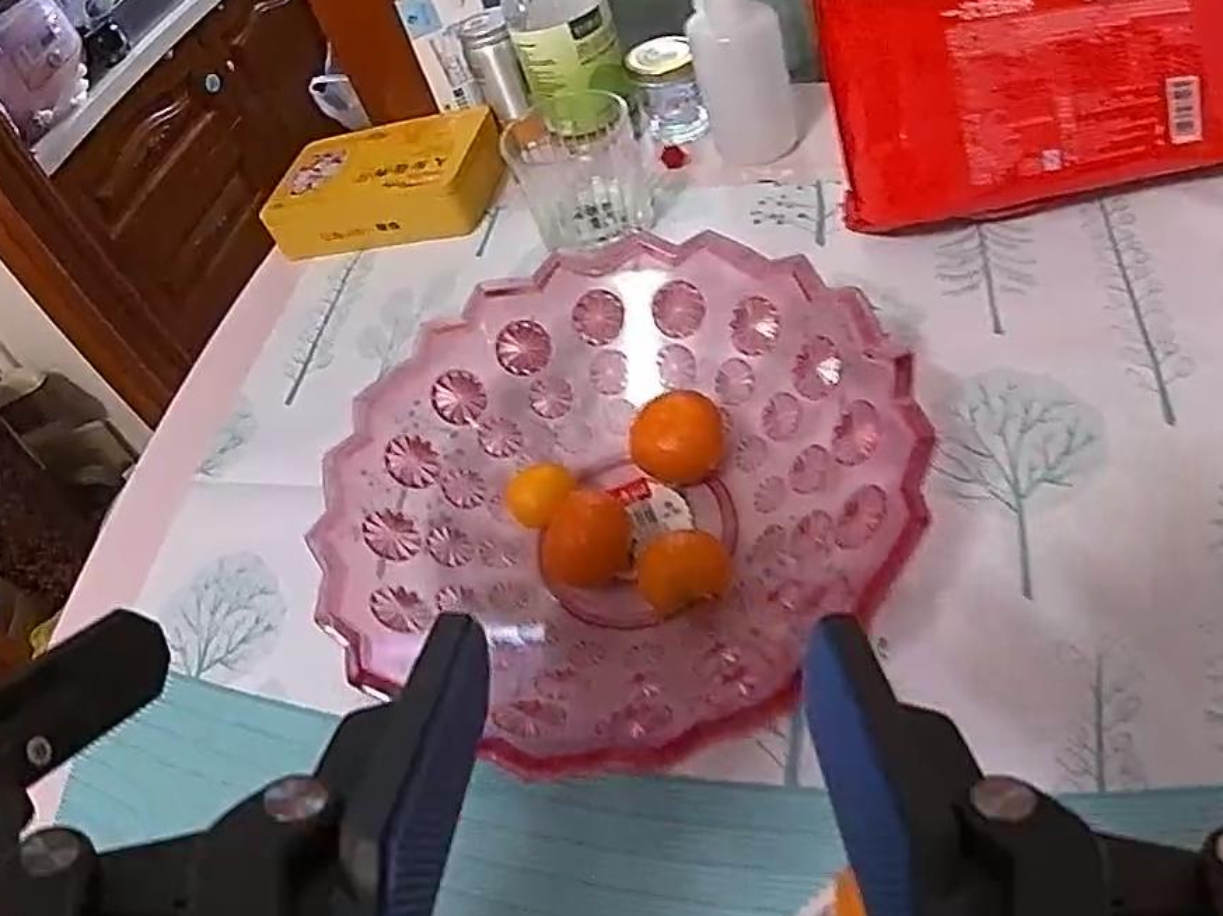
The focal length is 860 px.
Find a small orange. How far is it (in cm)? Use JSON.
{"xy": [677, 436], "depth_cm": 40.0}
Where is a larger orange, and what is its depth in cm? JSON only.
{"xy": [583, 544], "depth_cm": 37.3}
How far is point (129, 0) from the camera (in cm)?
122.4
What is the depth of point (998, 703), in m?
0.318
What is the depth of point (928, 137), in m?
0.443
